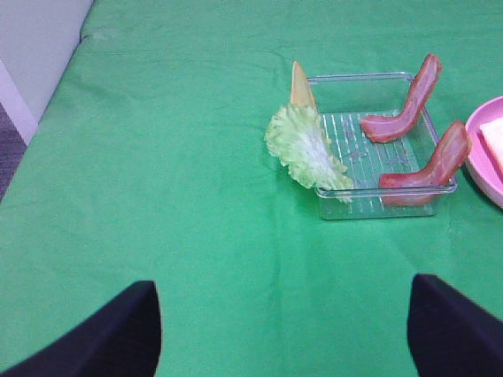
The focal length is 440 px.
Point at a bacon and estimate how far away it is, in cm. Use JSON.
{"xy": [383, 128], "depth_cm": 53.3}
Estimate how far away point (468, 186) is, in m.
0.48
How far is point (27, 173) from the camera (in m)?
0.50
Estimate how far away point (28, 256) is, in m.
0.42
